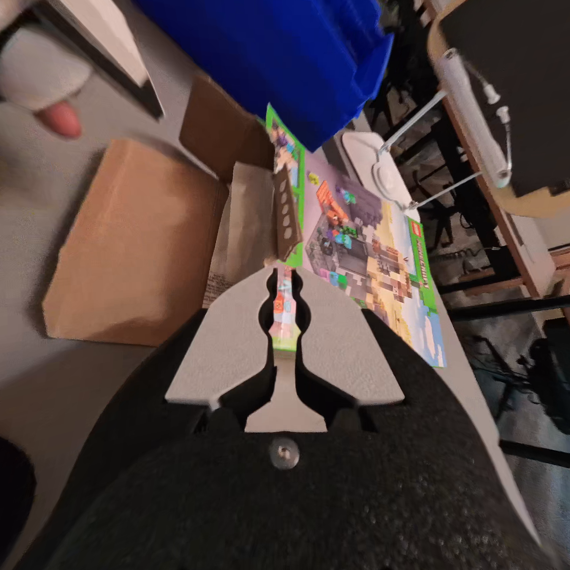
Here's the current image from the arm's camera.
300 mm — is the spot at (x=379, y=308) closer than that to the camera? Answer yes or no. Yes.
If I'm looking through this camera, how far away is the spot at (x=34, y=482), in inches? Approximately 5.6 in.
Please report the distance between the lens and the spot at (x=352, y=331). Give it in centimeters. Approximately 8.5 cm.
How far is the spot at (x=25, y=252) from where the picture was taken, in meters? Approximately 0.170 m.
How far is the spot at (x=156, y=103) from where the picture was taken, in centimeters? Approximately 12.6 cm.
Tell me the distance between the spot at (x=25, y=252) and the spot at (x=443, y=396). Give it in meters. Approximately 0.256 m.
